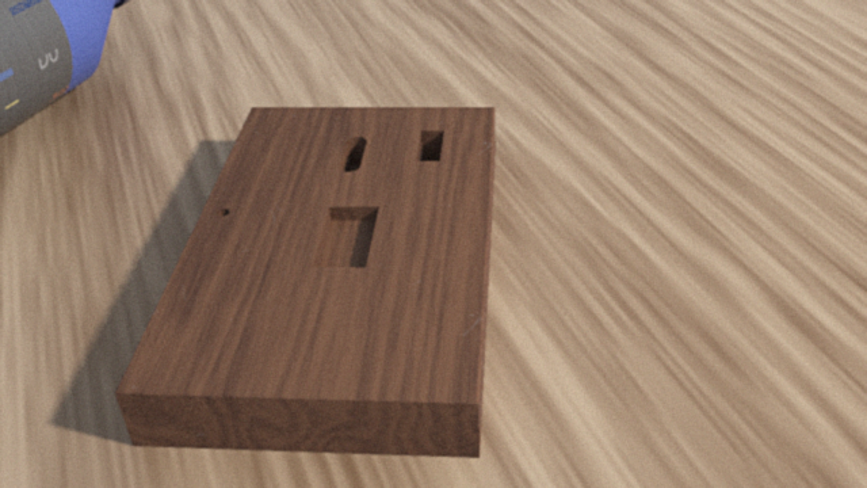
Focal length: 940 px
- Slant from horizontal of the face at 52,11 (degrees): 69
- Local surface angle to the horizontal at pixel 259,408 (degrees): 90
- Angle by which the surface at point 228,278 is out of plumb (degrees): 90
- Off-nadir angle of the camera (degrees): 53
